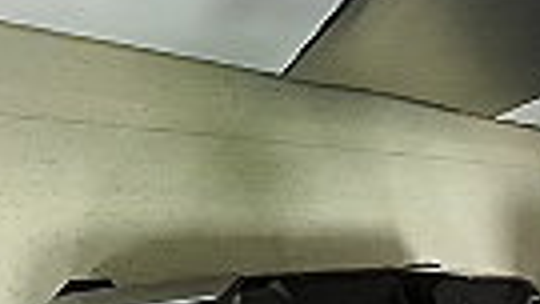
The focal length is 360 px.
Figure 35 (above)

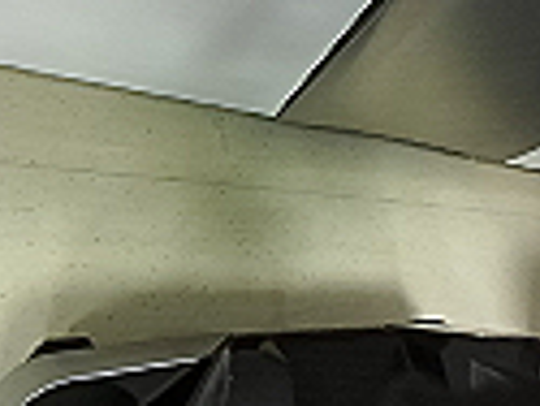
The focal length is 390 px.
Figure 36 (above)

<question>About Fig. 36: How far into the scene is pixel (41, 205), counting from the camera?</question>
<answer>~58.5 cm</answer>
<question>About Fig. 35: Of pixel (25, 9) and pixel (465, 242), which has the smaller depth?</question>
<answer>Pixel (25, 9)</answer>
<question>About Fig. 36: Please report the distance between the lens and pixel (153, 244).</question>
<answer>~63.1 cm</answer>
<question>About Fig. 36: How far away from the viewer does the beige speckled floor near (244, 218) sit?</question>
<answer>~70.8 cm</answer>
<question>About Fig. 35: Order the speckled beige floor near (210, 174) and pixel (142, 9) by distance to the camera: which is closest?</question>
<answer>Pixel (142, 9)</answer>
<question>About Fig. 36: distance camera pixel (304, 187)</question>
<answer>~78.4 cm</answer>
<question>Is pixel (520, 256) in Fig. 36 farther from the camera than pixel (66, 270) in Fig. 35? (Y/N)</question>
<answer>Y</answer>
